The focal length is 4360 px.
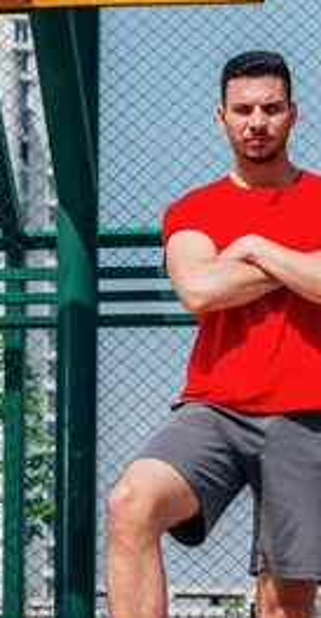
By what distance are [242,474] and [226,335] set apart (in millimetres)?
339

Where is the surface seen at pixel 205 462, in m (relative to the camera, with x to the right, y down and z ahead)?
(0.10, 0.34, 9.63)

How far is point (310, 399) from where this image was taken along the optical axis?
32.2 ft

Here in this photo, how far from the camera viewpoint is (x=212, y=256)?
10065 millimetres

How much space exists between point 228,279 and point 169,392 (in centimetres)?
497

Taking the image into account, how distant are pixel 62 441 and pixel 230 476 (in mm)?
3407

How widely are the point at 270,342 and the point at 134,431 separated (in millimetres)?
4565

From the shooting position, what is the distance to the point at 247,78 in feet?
33.4

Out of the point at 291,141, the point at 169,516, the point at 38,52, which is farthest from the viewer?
the point at 291,141

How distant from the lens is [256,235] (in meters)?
9.94

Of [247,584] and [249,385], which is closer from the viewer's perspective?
[249,385]

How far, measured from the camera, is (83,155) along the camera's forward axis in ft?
42.3

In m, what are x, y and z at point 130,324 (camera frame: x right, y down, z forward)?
(-0.10, 0.05, 13.64)

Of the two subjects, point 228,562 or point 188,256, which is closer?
point 188,256

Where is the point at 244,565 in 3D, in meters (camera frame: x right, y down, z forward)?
(0.29, 0.89, 15.14)

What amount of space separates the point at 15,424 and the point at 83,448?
1216mm

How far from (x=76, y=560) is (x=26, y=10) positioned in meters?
1.88

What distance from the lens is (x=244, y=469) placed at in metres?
9.90

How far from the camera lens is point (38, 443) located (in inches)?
603

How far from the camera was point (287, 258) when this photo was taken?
972 centimetres

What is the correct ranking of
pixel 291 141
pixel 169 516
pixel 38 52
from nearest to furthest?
pixel 169 516
pixel 38 52
pixel 291 141

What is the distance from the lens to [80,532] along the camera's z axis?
42.7ft

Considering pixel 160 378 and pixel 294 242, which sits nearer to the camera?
pixel 294 242
